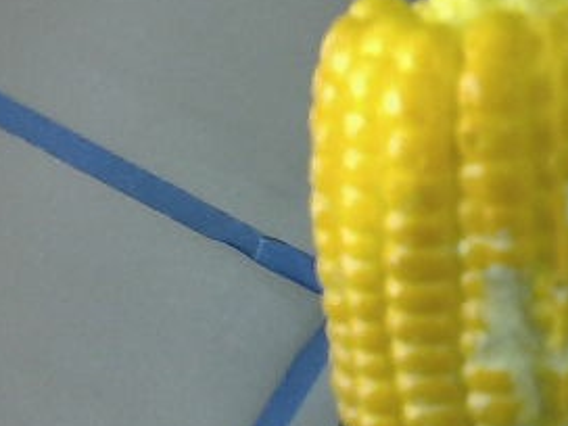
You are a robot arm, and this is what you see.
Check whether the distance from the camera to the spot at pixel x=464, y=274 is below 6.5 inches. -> Yep.
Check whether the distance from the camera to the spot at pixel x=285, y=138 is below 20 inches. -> Yep.
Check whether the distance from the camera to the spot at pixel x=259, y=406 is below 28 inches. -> Yep.
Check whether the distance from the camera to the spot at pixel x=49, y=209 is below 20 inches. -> Yep.
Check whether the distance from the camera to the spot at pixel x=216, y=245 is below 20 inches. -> Yep.
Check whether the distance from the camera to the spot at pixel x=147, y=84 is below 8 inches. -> Nope.
